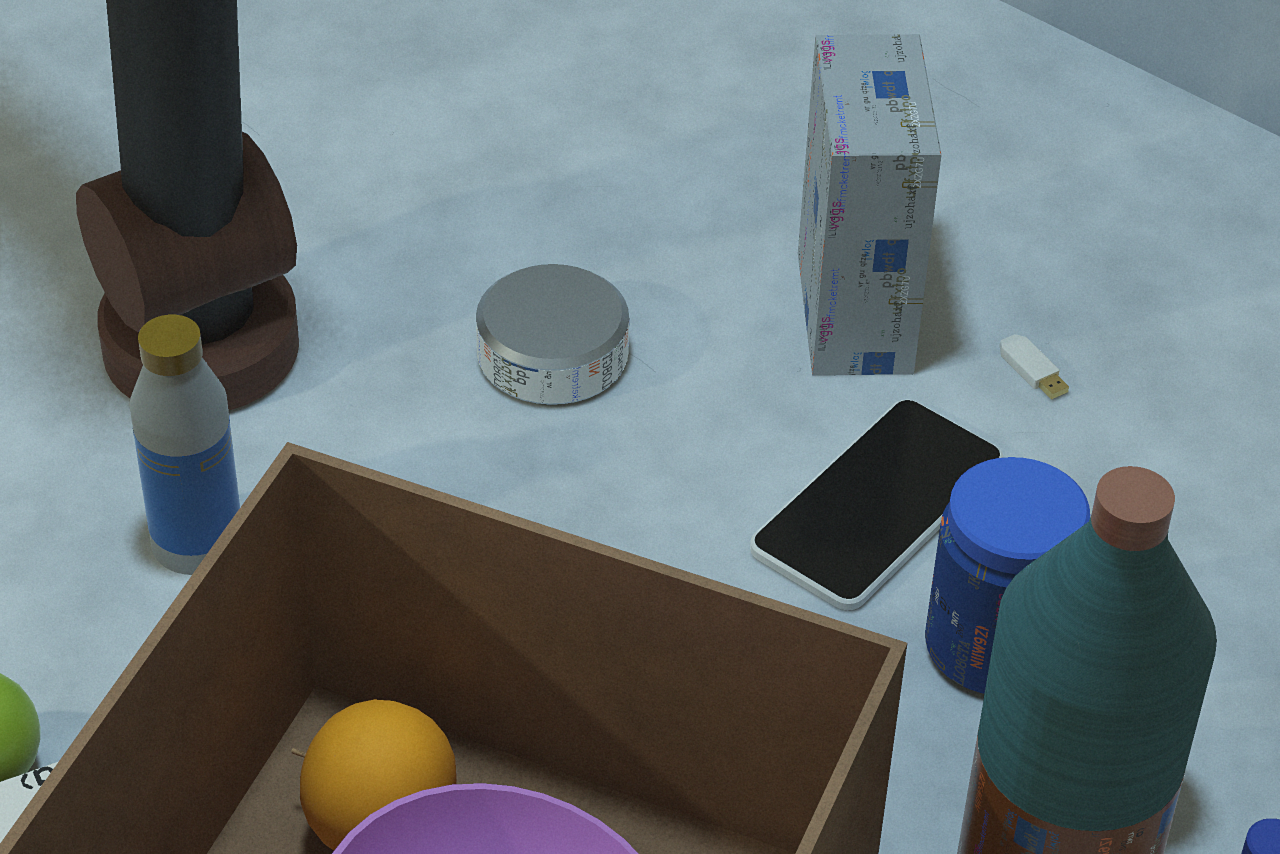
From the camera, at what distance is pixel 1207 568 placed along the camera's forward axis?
1.46 metres

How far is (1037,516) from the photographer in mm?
1336

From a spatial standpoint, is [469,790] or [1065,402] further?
[1065,402]

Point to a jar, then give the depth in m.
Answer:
(990,552), 1.323 m

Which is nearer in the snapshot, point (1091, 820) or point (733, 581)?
point (1091, 820)

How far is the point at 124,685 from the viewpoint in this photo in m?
1.17

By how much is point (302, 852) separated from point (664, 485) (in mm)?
300

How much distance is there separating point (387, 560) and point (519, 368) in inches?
9.65

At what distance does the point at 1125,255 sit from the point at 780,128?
0.23 m

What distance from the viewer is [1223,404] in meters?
1.54

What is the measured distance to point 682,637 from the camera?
1.25 meters

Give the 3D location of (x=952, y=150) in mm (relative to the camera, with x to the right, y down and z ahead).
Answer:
(191, -169, 1696)

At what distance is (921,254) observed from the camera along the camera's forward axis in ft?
4.89

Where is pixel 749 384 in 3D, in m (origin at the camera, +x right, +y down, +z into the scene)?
(0.061, -0.024, 1.549)

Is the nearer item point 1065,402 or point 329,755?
point 329,755

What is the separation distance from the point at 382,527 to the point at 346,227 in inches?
15.58

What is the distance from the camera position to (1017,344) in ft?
5.13

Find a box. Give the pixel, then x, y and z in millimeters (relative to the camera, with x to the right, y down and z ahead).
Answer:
(867, 203), at (120, -118, 1465)

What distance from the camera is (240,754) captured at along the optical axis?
1317 mm
